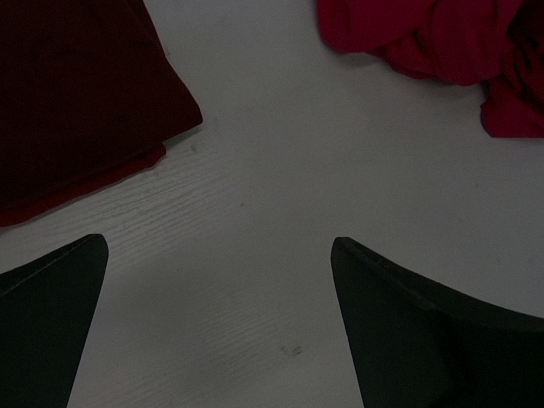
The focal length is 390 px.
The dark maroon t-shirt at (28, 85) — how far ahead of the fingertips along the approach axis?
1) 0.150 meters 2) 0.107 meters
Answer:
1
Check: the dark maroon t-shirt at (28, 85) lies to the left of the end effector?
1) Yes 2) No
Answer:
1
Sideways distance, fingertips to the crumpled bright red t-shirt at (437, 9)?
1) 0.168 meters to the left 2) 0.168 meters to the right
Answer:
2
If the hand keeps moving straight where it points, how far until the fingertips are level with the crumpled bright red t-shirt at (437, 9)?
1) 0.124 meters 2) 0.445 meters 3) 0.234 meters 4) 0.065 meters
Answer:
3
